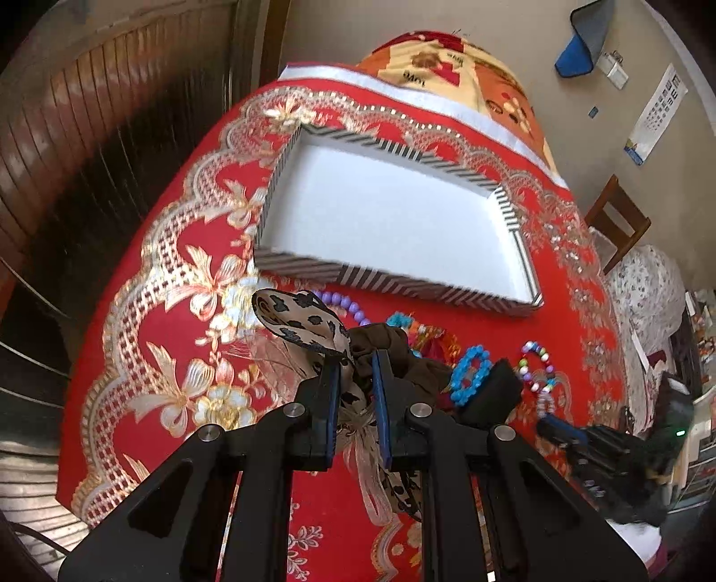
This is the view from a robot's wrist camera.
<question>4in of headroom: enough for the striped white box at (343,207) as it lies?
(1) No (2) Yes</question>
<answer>2</answer>
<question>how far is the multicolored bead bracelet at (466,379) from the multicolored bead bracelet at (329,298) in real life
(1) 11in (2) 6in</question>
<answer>2</answer>
